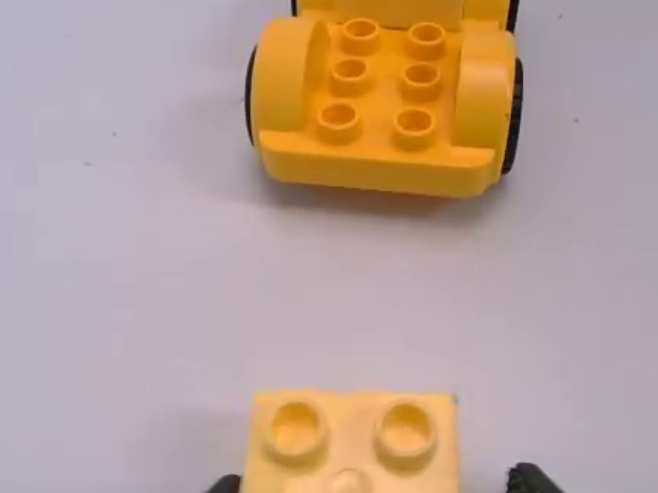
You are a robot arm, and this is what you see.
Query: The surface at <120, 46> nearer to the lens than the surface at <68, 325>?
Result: No.
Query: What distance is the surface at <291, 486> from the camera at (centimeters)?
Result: 8.4 cm.
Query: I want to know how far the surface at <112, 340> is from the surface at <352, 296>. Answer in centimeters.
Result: 5.1 cm.
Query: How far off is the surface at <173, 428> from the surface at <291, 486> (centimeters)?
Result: 3.8 cm.
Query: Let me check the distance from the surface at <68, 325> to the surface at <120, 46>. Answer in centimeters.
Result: 10.0 cm.
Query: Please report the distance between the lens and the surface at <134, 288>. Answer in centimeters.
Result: 13.4 cm.
